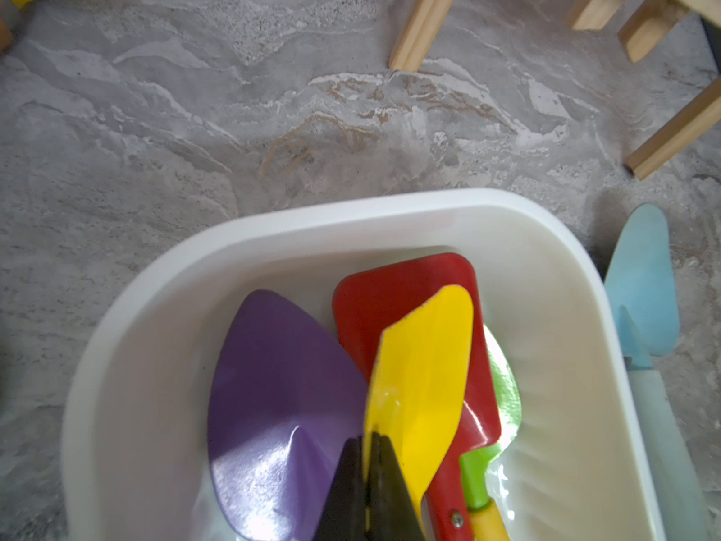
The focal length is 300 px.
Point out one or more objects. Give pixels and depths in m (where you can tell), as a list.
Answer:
- yellow shovel (420, 365)
- red shovel (400, 290): 0.128 m
- purple shovel (279, 374): 0.121 m
- storage box (363, 206)

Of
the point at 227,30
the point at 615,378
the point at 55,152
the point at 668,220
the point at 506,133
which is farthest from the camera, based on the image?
the point at 668,220

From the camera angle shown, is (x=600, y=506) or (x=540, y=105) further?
(x=540, y=105)

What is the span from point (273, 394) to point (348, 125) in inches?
4.97

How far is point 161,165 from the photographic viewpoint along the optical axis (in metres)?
0.135

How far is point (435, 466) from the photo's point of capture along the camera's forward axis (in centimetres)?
11.7

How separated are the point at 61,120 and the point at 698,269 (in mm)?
388

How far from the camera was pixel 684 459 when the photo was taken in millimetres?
161

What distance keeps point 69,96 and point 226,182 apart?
6.7 cm

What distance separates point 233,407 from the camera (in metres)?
0.118

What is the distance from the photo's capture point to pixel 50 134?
0.414 ft

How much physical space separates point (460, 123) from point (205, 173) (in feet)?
0.459

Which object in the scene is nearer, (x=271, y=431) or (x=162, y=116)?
(x=271, y=431)

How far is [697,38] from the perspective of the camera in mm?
245

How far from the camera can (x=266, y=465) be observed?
0.116 metres

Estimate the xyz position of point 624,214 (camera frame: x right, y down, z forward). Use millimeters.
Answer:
(182, -36, 205)

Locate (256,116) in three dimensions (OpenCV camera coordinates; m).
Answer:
(-0.050, -0.069, 0.148)

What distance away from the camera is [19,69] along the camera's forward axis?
12.6 cm
